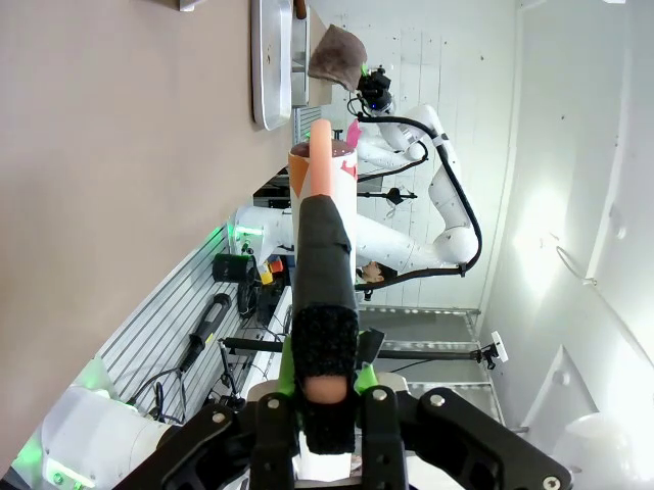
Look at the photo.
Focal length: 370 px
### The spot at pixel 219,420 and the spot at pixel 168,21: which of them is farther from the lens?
the spot at pixel 168,21

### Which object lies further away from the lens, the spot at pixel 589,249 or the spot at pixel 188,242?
the spot at pixel 589,249

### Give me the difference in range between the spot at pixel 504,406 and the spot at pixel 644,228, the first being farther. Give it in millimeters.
approximately 1760 millimetres

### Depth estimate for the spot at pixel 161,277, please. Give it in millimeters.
approximately 448 millimetres

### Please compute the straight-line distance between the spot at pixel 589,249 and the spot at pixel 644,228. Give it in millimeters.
approximately 621 millimetres

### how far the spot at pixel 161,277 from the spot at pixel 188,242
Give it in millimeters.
approximately 86 millimetres

